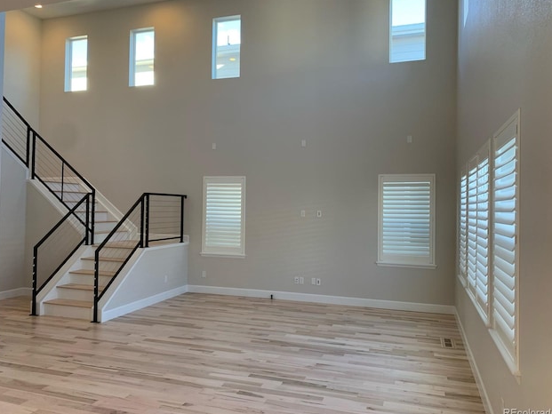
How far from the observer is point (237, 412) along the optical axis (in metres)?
3.01

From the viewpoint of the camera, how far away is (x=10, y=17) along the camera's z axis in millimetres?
8021

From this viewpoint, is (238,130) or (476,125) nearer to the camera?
(476,125)

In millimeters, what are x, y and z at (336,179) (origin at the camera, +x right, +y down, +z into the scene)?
(1034, -464, 6683)

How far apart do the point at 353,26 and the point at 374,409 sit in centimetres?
587

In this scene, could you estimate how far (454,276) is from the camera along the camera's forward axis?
6.06 metres

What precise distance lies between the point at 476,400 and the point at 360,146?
4233 millimetres

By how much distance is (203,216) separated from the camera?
7439 mm

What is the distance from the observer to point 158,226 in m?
7.56

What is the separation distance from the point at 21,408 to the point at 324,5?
688 cm

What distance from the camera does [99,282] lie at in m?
6.18

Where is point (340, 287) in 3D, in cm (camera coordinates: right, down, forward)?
(110, 137, 664)

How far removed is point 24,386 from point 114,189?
5078 mm

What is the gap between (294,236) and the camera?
6.90 metres

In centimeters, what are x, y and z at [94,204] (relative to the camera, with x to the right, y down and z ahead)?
(-331, -4, 712)

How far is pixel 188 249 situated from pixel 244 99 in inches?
120

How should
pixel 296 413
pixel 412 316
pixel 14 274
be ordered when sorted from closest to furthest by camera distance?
1. pixel 296 413
2. pixel 412 316
3. pixel 14 274

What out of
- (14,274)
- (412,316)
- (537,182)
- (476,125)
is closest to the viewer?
(537,182)

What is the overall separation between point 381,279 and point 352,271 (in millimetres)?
489

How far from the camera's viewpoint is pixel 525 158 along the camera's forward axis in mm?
2073

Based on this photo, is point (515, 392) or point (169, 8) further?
point (169, 8)

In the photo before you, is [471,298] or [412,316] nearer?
[471,298]

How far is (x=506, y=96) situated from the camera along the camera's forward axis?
8.50 ft
